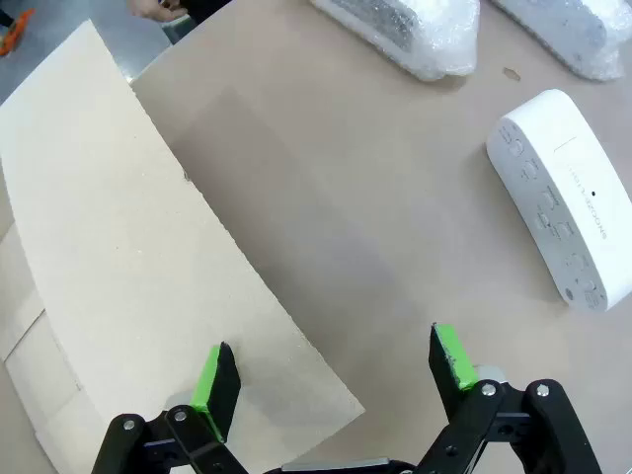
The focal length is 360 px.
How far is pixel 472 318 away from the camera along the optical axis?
228mm

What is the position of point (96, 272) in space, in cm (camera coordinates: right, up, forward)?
(-11.2, -1.6, 15.8)

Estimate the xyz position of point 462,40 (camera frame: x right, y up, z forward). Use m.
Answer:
(0.097, 0.132, 0.196)

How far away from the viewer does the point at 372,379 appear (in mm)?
235

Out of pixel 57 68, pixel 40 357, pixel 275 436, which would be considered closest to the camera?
pixel 275 436

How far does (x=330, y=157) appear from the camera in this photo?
0.850ft

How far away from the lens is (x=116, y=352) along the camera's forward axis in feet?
0.50

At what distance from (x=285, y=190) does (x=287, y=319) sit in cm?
14.3

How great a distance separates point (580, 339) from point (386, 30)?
0.884 ft

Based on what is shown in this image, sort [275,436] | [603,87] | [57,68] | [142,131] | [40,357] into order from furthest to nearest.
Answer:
[40,357], [603,87], [57,68], [142,131], [275,436]

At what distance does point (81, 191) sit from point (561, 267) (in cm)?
29.6

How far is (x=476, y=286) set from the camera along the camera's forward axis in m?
0.23

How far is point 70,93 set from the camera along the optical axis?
17.8cm

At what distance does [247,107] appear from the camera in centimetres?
27.6

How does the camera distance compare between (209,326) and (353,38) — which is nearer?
(209,326)

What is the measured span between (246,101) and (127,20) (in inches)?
74.26

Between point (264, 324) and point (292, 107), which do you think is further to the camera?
point (292, 107)

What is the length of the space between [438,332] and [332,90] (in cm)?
21.0

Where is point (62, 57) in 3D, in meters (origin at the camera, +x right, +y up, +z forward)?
(-0.183, 0.133, 0.187)

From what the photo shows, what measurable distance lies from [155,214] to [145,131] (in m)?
0.04

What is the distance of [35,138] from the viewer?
7.23 inches

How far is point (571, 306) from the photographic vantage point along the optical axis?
0.21m

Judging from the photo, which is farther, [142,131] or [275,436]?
[142,131]
